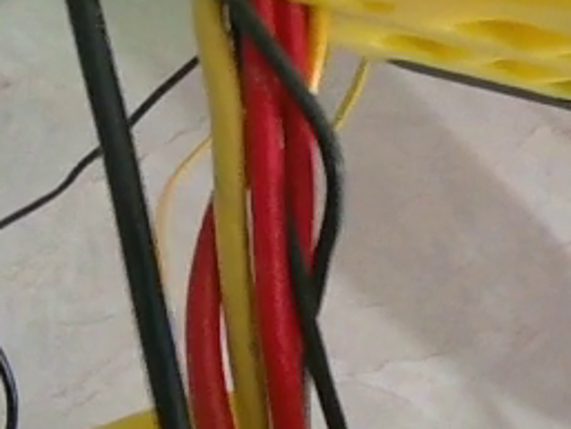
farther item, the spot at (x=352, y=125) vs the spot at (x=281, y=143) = the spot at (x=352, y=125)
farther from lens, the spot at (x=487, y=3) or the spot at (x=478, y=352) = the spot at (x=478, y=352)
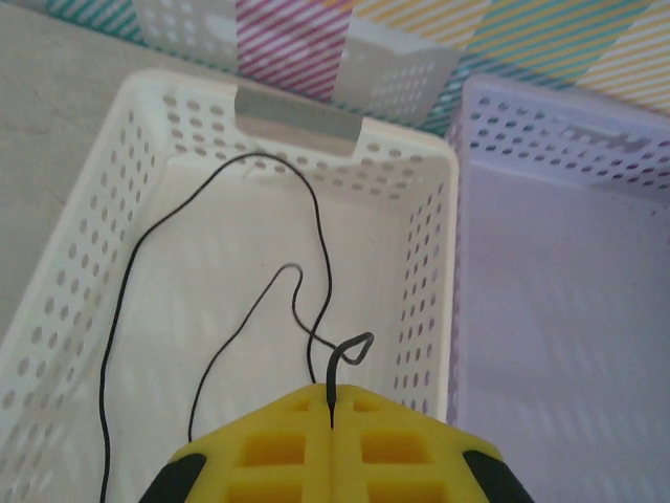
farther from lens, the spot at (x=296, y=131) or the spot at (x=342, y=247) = the spot at (x=342, y=247)
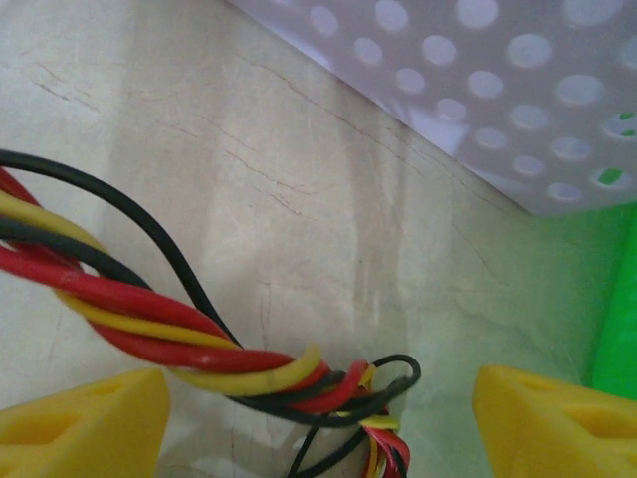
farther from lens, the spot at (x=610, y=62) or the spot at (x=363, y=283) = the spot at (x=363, y=283)
